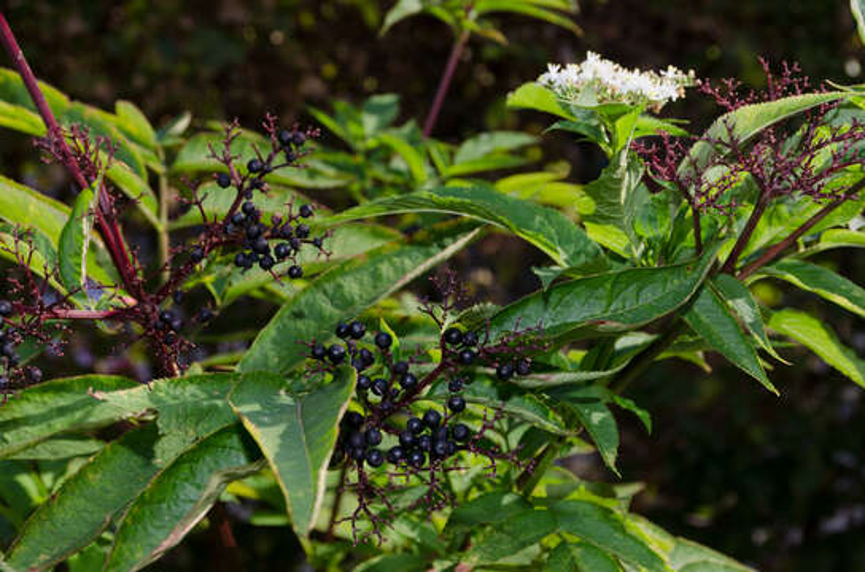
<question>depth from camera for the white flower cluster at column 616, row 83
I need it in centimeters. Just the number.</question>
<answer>41.5</answer>
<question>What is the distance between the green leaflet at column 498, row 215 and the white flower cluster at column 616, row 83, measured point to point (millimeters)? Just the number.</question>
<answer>59</answer>
